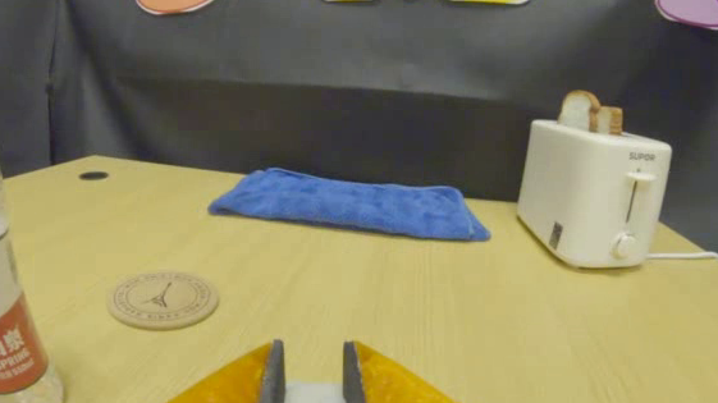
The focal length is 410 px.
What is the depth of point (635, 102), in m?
0.493
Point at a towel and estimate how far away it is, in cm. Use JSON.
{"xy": [353, 204], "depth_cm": 53.8}
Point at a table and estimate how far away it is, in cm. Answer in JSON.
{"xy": [526, 340], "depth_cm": 25.8}
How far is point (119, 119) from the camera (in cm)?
85.1
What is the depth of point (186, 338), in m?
0.250
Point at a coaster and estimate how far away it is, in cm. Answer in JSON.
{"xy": [163, 298], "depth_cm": 29.2}
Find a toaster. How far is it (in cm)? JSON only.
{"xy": [593, 193], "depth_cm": 36.0}
